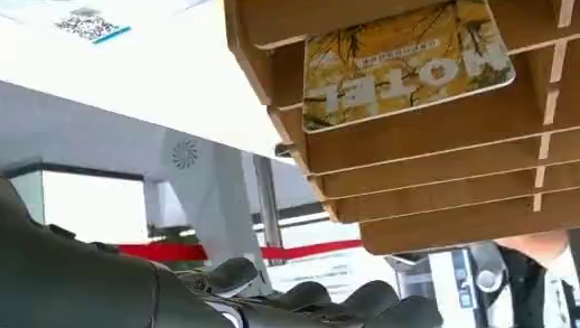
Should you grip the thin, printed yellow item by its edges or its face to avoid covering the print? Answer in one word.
Edges

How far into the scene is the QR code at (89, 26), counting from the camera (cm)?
21.3

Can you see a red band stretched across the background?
Yes, a red band runs across the background.

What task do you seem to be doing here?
Handling a hotel card at a wooden rack

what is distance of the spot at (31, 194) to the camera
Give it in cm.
320.5

